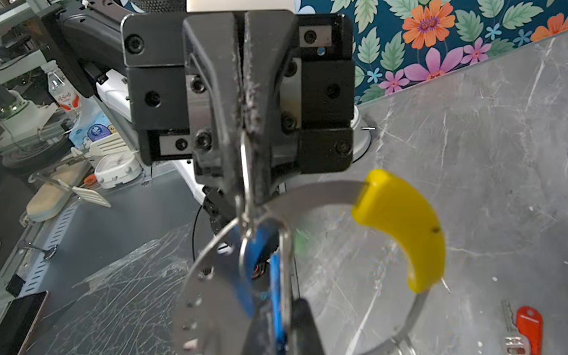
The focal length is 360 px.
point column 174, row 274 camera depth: 58.0cm
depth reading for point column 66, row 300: 62.3cm
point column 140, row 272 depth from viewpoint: 60.6cm
